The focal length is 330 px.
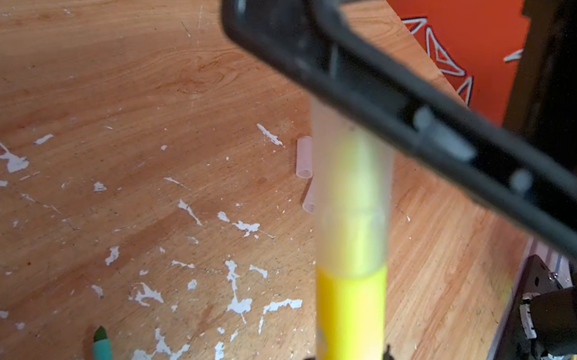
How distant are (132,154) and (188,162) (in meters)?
0.037

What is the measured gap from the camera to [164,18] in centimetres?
33.0

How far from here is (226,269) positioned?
24.6 centimetres

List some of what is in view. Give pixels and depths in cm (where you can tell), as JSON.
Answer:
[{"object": "yellow pen", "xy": [350, 336]}, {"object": "flecked wooden table", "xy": [61, 52], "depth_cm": 27.2}, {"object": "pen cap", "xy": [350, 186]}]

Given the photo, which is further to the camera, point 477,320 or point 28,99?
point 477,320

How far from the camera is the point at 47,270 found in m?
0.208

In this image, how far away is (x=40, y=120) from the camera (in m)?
0.244

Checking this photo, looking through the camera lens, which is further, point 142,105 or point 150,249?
point 142,105

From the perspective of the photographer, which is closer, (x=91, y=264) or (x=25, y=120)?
(x=91, y=264)

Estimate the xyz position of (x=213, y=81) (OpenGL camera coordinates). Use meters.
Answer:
(-0.064, 0.083, -0.320)

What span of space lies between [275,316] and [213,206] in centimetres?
8.9

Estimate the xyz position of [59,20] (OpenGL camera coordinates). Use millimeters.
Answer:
(-169, 113, -284)

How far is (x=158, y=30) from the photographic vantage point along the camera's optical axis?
1.050 feet

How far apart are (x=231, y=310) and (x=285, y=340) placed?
43 millimetres

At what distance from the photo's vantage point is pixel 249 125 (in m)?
0.315

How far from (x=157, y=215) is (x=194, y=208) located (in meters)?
0.024

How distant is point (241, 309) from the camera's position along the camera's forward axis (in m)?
0.238

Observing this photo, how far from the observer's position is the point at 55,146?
24.0cm
